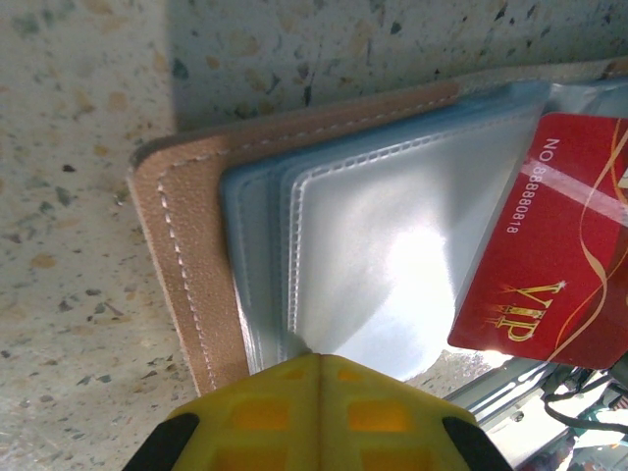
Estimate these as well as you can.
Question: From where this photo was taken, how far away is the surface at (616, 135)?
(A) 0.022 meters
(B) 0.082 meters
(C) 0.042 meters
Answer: (B)

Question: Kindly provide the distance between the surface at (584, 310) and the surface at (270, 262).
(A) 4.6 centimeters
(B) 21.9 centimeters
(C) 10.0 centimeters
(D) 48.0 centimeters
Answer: (C)

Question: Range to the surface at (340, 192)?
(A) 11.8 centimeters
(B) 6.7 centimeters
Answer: (B)

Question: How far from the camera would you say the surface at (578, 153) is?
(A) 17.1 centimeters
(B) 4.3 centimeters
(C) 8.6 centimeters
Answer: (C)

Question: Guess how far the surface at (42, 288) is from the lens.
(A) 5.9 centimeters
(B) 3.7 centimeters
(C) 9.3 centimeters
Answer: (A)

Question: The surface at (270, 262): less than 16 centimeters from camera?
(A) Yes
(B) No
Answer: (A)

